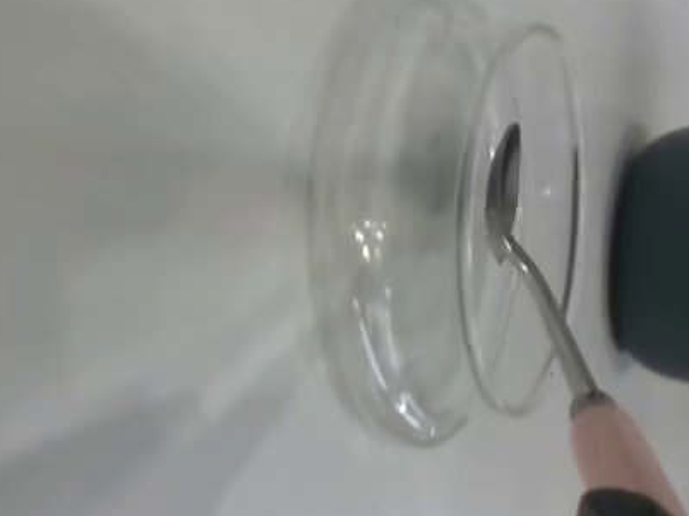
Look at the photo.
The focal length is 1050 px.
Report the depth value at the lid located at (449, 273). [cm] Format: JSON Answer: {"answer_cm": 24.1}
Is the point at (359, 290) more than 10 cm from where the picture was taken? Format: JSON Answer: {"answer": true}
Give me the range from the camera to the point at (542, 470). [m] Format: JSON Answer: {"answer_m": 0.318}
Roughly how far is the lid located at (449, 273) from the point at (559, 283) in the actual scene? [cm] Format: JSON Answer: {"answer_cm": 9.5}
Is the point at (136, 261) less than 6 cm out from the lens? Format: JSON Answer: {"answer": false}
